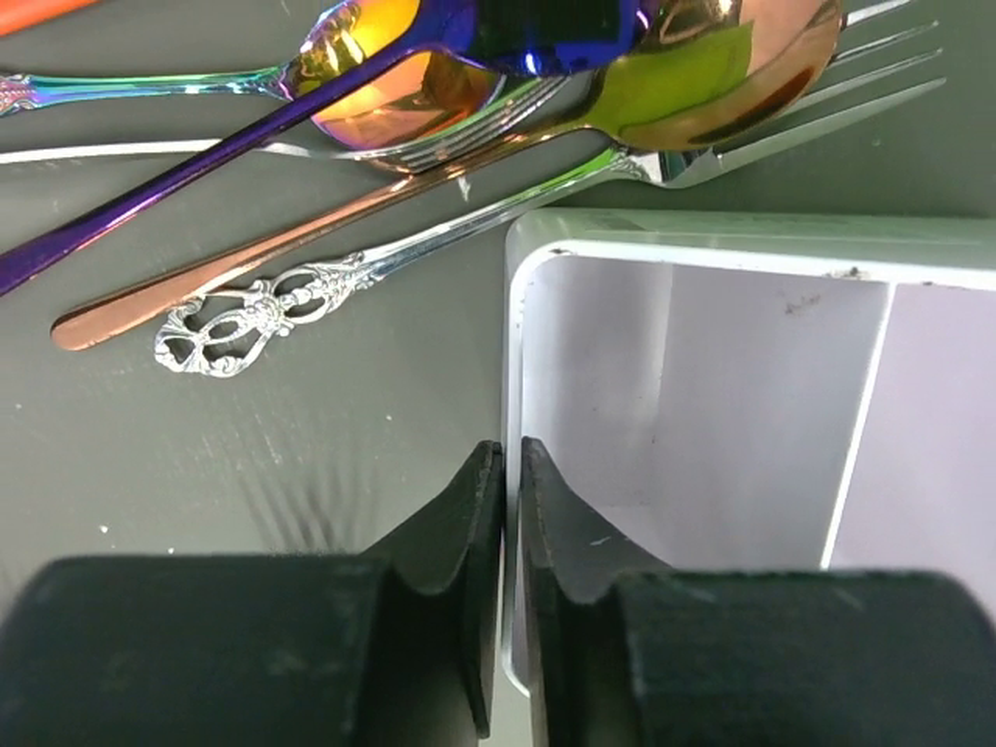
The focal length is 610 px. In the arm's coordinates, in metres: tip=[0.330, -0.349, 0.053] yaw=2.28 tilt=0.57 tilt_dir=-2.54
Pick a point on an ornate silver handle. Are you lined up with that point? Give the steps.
Ornate silver handle: pixel (271, 312)
Where the gripper would land: (503, 405)
Gap right in the image ~ -0.064 m
Gap up in the image ~ 0.031 m
Image right, in the arm's axes = (cos(yaw), sin(yaw)) = (cos(2.28), sin(2.28)) = (-0.651, 0.759)
Image up, in the arm's axes = (-sin(yaw), cos(yaw)) = (-0.759, -0.651)
Move = gap right * image right + gap up * image up = -0.064 * (-0.651, 0.759) + 0.031 * (-0.759, -0.651) = (0.018, -0.069) m
Goal = tip + move = (0.330, -0.349) + (0.018, -0.069) = (0.348, -0.418) m
Distance to move = sqrt(0.018**2 + (-0.069)**2) = 0.071 m
Lined up (within 0.02 m)? 0.071 >= 0.02, so no
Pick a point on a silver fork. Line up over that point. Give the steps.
Silver fork: pixel (308, 291)
Where the gripper would land: (503, 405)
Gap right in the image ~ -0.053 m
Gap up in the image ~ 0.036 m
Image right, in the arm's axes = (cos(yaw), sin(yaw)) = (cos(2.28), sin(2.28)) = (-0.651, 0.759)
Image up, in the arm's axes = (-sin(yaw), cos(yaw)) = (-0.759, -0.651)
Move = gap right * image right + gap up * image up = -0.053 * (-0.651, 0.759) + 0.036 * (-0.759, -0.651) = (0.007, -0.064) m
Goal = tip + move = (0.330, -0.349) + (0.007, -0.064) = (0.337, -0.413) m
Distance to move = sqrt(0.007**2 + (-0.064)**2) = 0.064 m
Lined up already (within 0.02 m)? 0.064 >= 0.02, so no
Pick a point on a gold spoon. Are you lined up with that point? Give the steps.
Gold spoon: pixel (718, 66)
Where the gripper would land: (503, 405)
Gap right in the image ~ 0.051 m
Gap up in the image ~ 0.090 m
Image right, in the arm's axes = (cos(yaw), sin(yaw)) = (cos(2.28), sin(2.28)) = (-0.651, 0.759)
Image up, in the arm's axes = (-sin(yaw), cos(yaw)) = (-0.759, -0.651)
Move = gap right * image right + gap up * image up = 0.051 * (-0.651, 0.759) + 0.090 * (-0.759, -0.651) = (-0.102, -0.020) m
Goal = tip + move = (0.330, -0.349) + (-0.102, -0.020) = (0.228, -0.369) m
Distance to move = sqrt((-0.102)**2 + (-0.020)**2) = 0.104 m
Lined up (within 0.02 m)? 0.104 >= 0.02, so no
